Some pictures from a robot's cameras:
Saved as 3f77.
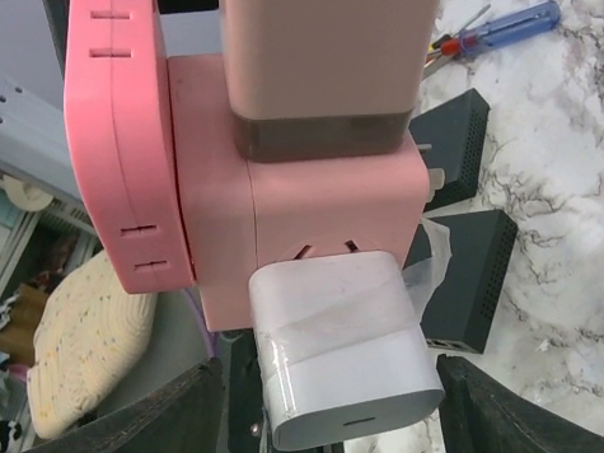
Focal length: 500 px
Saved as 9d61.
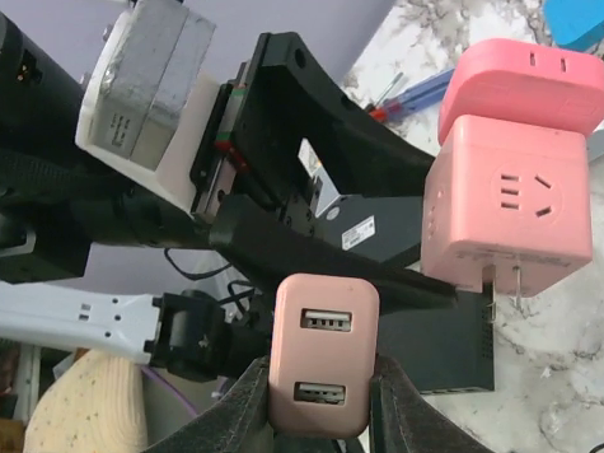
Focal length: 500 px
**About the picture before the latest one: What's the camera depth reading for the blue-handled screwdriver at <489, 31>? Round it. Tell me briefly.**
The blue-handled screwdriver at <489, 31> is at a depth of 0.46 metres.

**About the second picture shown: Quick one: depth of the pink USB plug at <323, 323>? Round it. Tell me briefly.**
The pink USB plug at <323, 323> is at a depth of 0.12 metres.

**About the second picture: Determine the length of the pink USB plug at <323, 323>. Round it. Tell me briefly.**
The estimate for the length of the pink USB plug at <323, 323> is 0.04 metres.

